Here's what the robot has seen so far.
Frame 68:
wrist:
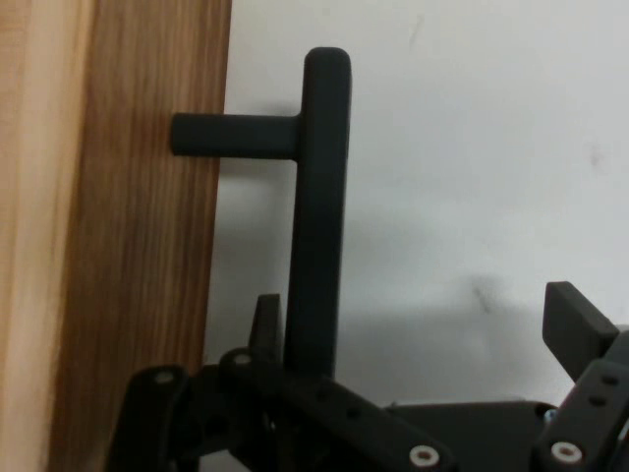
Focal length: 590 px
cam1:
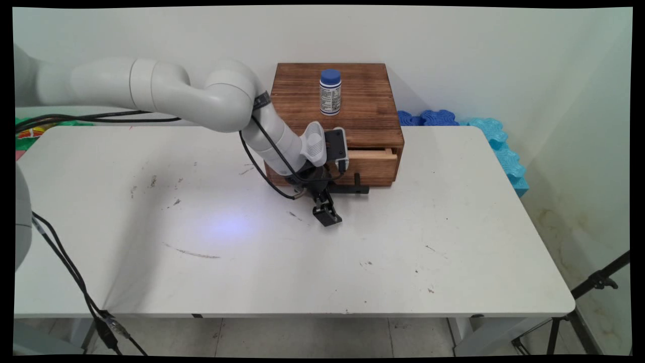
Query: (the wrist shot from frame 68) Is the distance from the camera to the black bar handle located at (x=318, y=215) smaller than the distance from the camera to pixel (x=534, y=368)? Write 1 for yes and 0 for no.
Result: 1
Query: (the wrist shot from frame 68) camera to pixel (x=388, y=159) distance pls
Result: About 24.0 cm.
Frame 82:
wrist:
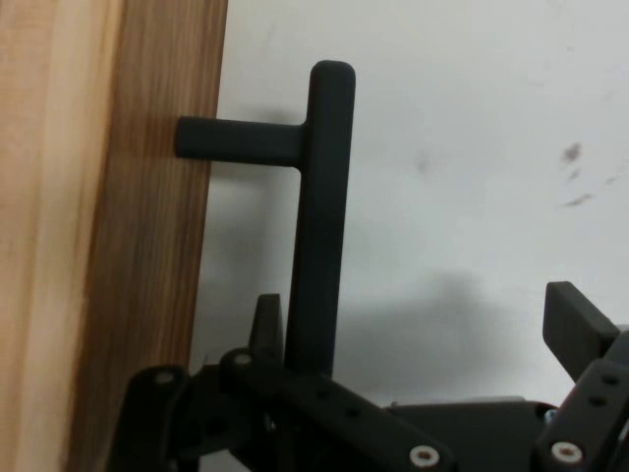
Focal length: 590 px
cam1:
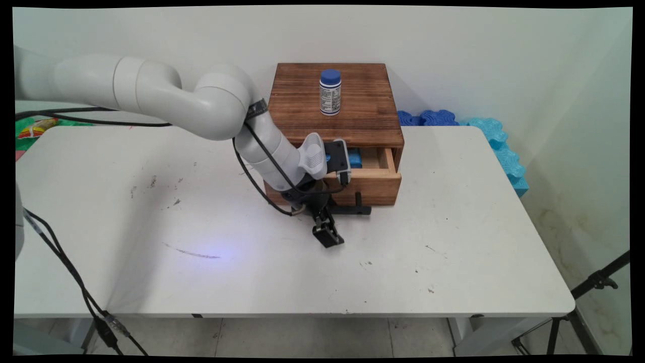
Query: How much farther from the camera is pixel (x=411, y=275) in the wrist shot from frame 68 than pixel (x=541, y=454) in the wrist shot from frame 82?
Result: 14.1 cm.
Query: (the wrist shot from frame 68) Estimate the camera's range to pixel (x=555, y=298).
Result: About 17.6 cm.
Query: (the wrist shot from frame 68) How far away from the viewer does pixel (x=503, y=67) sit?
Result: About 23.8 cm.
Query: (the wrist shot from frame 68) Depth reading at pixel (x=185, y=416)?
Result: About 12.5 cm.
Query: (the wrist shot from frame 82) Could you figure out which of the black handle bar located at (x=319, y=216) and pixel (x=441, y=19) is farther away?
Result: Pixel (x=441, y=19).
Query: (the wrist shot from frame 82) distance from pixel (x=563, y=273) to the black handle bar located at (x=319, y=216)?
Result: About 12.3 cm.
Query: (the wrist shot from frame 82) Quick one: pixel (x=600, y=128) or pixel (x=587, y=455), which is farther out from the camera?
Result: Pixel (x=600, y=128).
